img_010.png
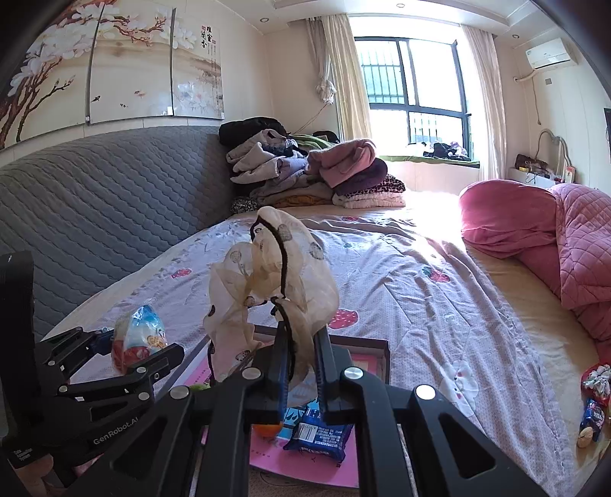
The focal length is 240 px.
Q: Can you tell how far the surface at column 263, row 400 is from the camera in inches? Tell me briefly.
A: Close to 2.7 inches.
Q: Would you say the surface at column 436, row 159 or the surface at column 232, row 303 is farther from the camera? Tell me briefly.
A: The surface at column 436, row 159 is further away.
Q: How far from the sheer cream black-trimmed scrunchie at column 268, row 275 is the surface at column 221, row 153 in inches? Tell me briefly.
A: Roughly 57.4 inches in a straight line.
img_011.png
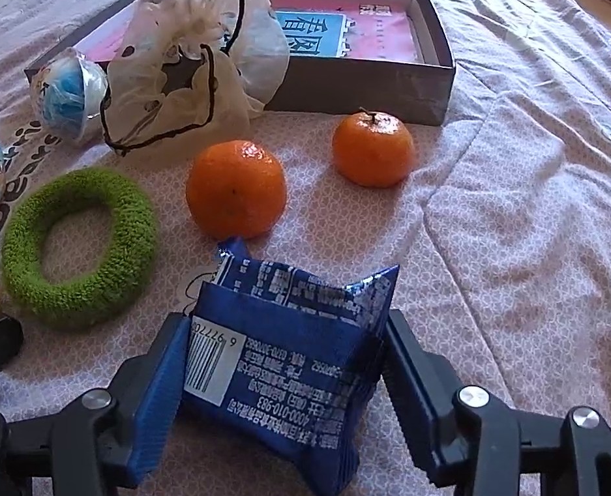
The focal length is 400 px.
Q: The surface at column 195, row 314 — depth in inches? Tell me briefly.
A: It's roughly 4.6 inches from the lens.
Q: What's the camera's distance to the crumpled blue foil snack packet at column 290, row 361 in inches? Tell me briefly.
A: It's about 4.1 inches away.
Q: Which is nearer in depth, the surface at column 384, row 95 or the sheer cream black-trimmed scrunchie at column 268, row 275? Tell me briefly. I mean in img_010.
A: Pretty sure it's the sheer cream black-trimmed scrunchie at column 268, row 275.
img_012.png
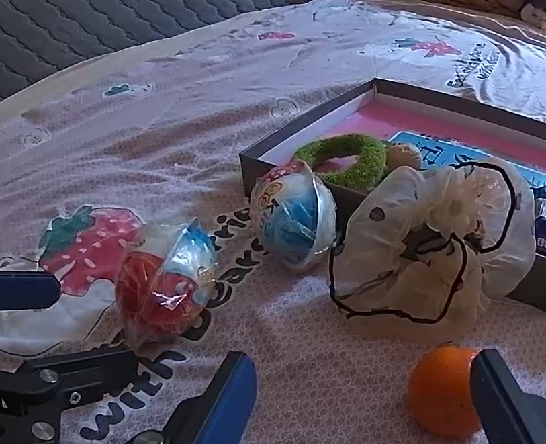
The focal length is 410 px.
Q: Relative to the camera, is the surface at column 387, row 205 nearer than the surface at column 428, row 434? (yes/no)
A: no
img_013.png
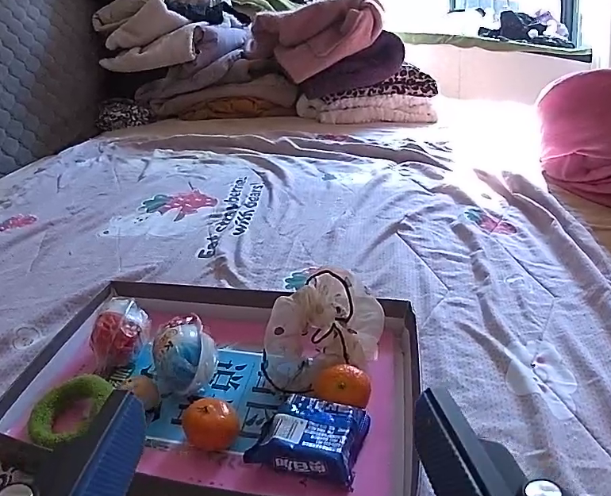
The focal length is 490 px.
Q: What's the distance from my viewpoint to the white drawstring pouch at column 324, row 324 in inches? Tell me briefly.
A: It's about 15.0 inches away.
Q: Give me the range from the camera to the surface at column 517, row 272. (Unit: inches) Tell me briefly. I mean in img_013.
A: Roughly 20.7 inches.
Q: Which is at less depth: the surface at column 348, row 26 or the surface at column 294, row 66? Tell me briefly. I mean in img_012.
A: The surface at column 294, row 66, by the look of it.
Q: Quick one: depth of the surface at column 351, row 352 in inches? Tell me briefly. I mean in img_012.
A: Estimated at 7.5 inches.
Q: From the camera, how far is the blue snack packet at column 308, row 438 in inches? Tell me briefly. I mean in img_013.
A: Its depth is about 11.5 inches.
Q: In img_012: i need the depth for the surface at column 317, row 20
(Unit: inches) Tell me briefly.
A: 30.8 inches or so.
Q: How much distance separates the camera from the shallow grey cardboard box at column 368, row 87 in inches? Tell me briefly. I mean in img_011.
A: About 8.4 inches from the camera.
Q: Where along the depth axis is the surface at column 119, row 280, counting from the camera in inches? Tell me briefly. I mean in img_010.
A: Around 26.4 inches.
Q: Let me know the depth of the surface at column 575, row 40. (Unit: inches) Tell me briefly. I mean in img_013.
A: Estimated at 113.1 inches.
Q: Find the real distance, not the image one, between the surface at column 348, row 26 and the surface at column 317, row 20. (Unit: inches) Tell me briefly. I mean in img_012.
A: approx 3.3 inches
